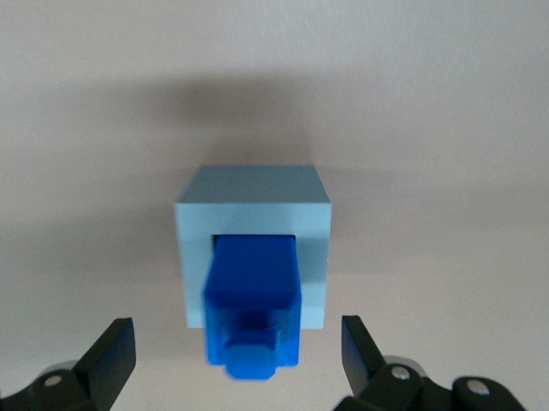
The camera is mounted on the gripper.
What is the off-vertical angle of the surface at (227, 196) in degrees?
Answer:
0
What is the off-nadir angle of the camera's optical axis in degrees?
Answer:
22
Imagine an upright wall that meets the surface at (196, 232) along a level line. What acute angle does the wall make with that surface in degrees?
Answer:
85
